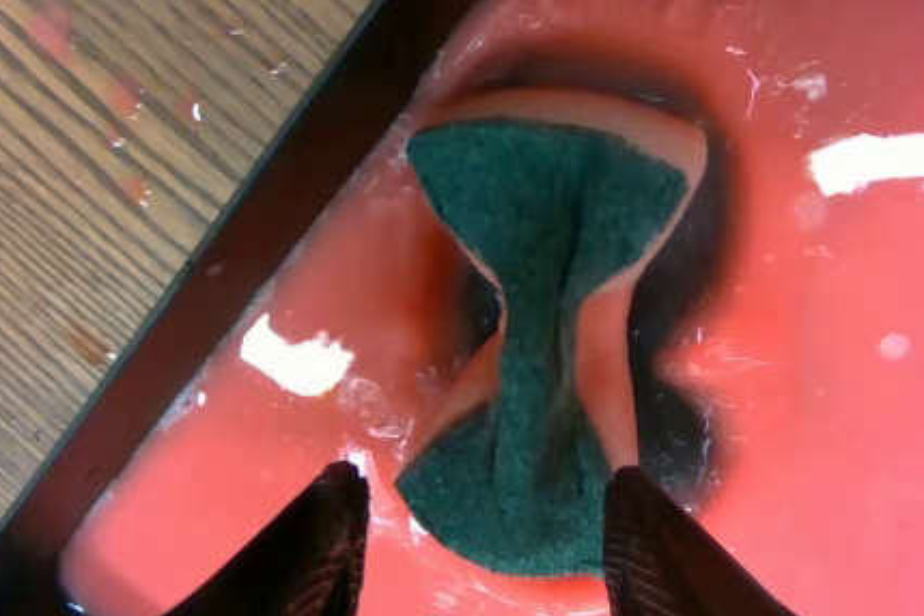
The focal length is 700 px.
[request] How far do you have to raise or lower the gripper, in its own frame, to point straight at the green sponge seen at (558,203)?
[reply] 2.8 cm up.
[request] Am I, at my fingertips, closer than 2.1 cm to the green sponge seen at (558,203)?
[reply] No.
